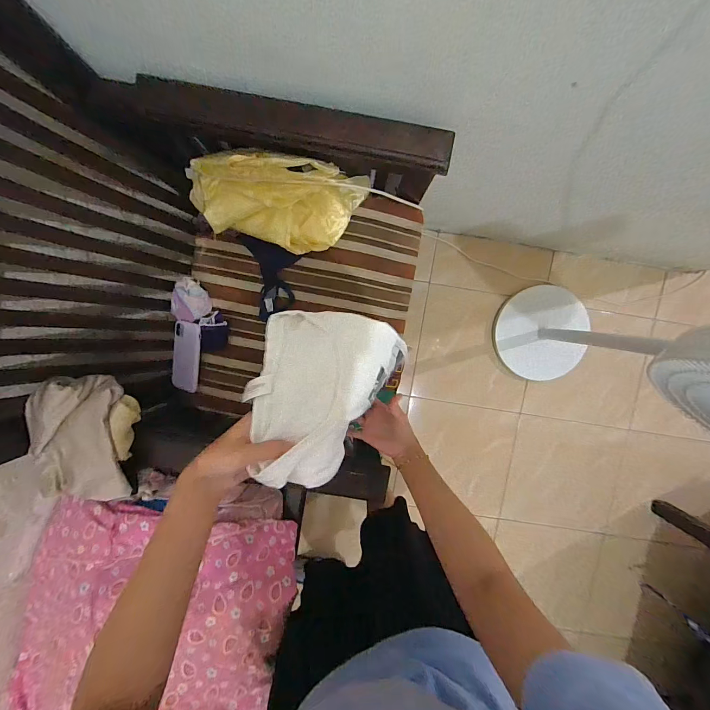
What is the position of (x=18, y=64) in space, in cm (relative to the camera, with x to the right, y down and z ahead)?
(-45.9, -39.6, 44.8)

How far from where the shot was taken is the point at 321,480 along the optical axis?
13.48 inches

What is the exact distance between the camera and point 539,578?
127.1 cm

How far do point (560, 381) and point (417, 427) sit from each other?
53.0 centimetres

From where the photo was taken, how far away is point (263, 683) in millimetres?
621

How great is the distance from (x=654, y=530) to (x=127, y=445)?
159.0cm

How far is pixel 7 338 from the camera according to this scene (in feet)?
1.610

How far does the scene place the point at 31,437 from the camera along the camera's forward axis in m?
0.520

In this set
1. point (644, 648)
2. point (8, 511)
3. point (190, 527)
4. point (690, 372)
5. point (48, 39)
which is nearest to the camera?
point (190, 527)

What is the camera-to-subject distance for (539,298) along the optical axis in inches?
44.05

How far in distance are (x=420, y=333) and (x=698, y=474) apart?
3.363ft

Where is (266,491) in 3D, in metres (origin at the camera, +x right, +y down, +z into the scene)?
(-0.188, 0.291, 0.700)

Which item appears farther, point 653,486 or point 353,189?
point 653,486

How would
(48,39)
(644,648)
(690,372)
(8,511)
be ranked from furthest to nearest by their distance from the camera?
(644,648)
(8,511)
(48,39)
(690,372)

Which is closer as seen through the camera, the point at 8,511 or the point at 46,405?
the point at 46,405

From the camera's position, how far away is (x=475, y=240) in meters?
1.100

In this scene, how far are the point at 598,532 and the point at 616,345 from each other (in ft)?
2.316

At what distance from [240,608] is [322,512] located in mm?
674

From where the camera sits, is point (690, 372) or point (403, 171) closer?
point (690, 372)

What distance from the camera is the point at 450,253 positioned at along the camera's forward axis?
110.2 centimetres

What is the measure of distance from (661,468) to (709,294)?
597 mm

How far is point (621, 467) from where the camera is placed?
1187 millimetres

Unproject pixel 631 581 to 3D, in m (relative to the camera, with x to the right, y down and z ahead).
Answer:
(0.956, 0.782, 1.135)
